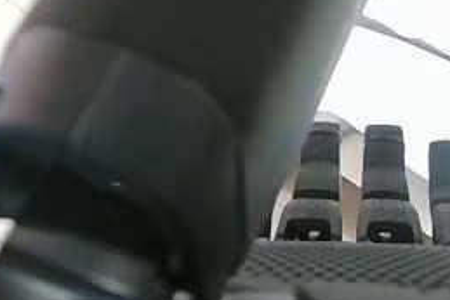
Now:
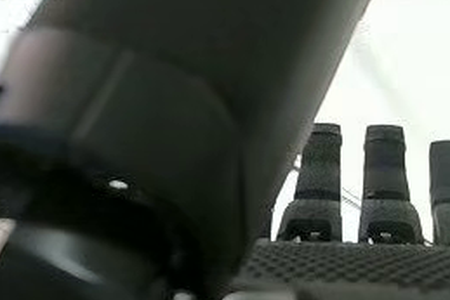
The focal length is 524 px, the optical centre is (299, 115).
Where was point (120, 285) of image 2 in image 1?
on the gripper
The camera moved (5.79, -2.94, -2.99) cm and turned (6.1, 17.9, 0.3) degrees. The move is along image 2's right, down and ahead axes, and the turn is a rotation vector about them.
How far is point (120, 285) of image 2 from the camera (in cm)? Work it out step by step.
In image 1: it moves with the camera, so can't triangulate
Estimated depth: about 4.5 cm
